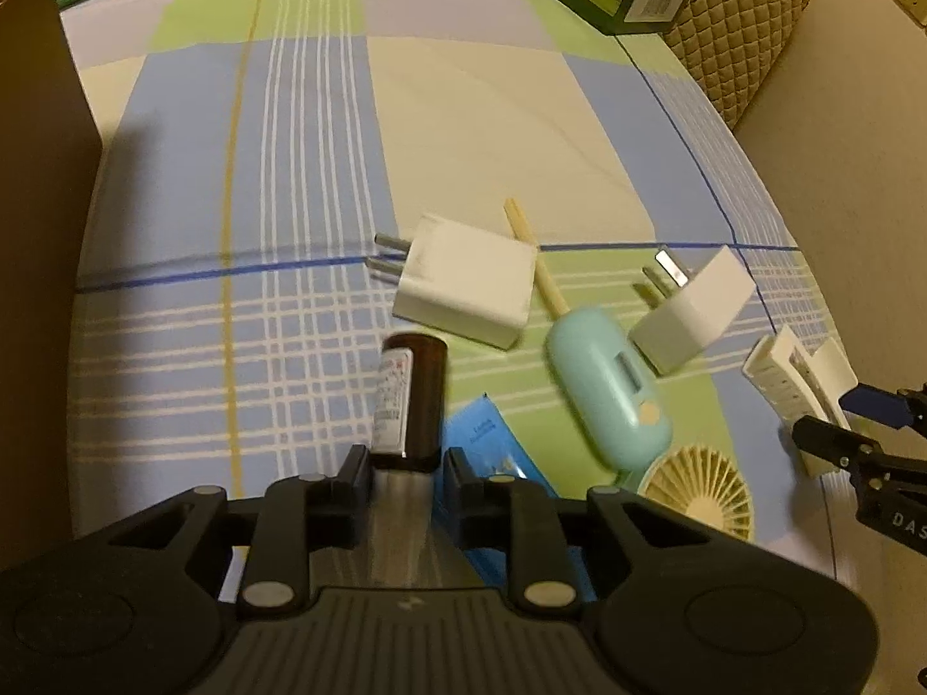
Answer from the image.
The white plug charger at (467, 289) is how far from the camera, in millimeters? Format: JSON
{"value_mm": 179}
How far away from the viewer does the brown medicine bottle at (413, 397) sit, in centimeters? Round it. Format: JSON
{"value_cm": 15}
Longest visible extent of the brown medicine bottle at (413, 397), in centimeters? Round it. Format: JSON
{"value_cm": 5}
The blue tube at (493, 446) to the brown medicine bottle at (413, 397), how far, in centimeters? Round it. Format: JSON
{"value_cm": 5}
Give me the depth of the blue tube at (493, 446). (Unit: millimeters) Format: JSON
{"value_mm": 176}
